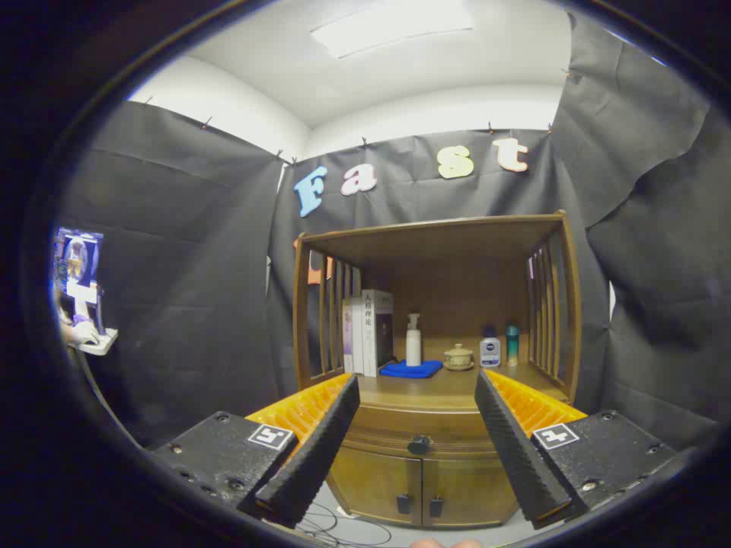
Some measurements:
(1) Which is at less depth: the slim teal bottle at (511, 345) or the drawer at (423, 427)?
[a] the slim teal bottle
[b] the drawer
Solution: b
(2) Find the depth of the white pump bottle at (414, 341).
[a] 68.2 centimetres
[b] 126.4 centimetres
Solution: a
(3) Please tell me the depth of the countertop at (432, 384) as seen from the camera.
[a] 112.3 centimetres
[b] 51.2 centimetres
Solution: b
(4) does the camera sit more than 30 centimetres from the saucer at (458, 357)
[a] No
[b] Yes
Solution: b
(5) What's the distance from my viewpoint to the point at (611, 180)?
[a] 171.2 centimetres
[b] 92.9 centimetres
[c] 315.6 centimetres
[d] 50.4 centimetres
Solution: d
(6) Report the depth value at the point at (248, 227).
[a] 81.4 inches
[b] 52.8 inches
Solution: b
